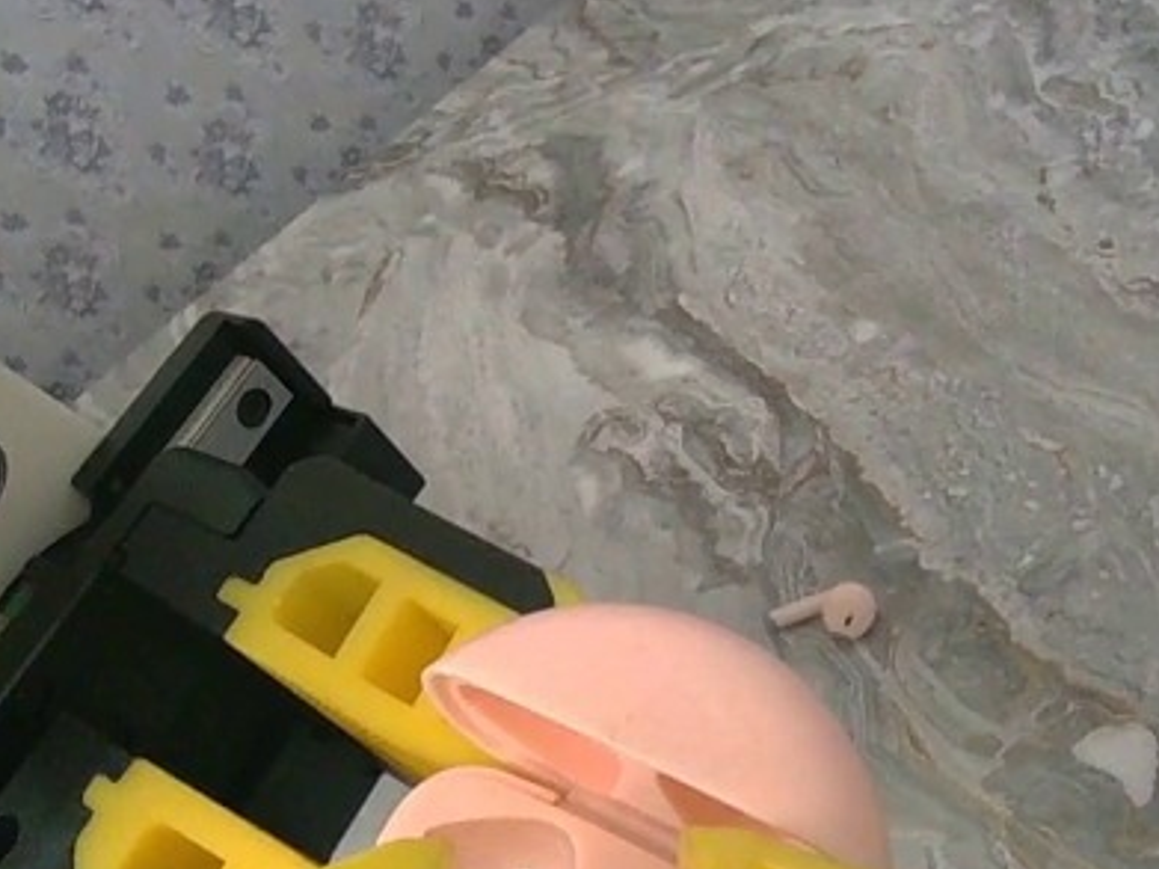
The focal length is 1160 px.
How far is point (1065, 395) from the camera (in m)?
0.364
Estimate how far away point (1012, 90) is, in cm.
46.6
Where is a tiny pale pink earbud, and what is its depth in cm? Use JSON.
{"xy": [846, 606], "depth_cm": 34.3}
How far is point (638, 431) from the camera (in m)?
0.438
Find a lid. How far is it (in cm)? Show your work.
Location: (644, 710)
Edges: (458, 647), (878, 794)
Span in pixels = sqrt((878 - 458)**2 + (794 - 647)**2) = 445 px
True span ~ 4.0 cm
Distance from the camera = focal length * true span / span in pixels = 1160 * 4.0 / 445 = 10.4 cm
